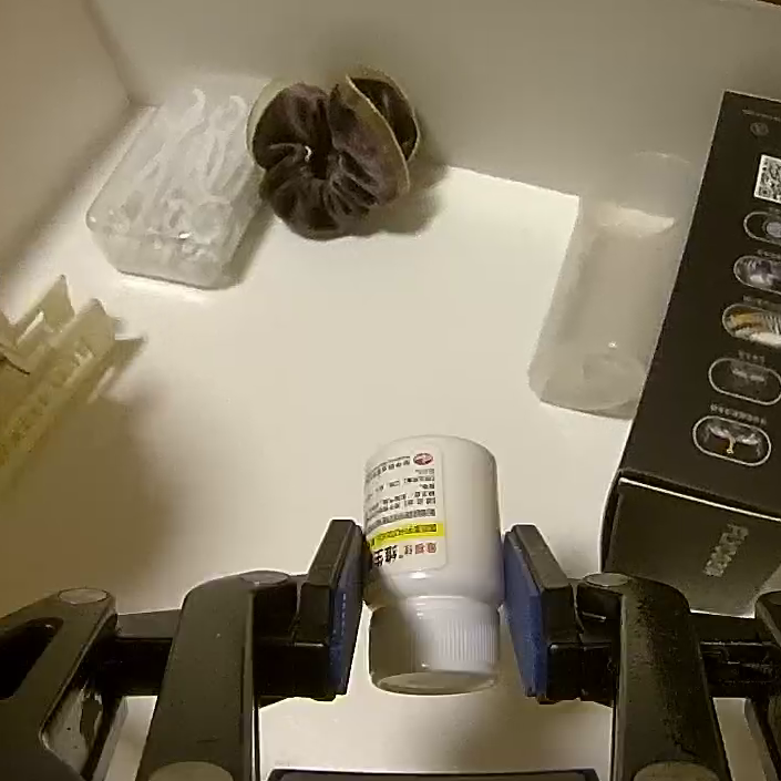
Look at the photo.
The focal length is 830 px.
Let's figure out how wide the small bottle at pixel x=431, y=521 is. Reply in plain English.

The small bottle at pixel x=431, y=521 measures 2 cm across.

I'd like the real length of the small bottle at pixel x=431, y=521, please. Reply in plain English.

End to end, the small bottle at pixel x=431, y=521 spans about 4 cm.

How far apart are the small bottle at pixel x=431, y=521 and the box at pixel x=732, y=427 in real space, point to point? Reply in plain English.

Taking depth into account, the small bottle at pixel x=431, y=521 and the box at pixel x=732, y=427 are 8 cm apart.

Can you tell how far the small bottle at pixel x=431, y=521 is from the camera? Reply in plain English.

The distance between the lens and the small bottle at pixel x=431, y=521 is 13 cm.

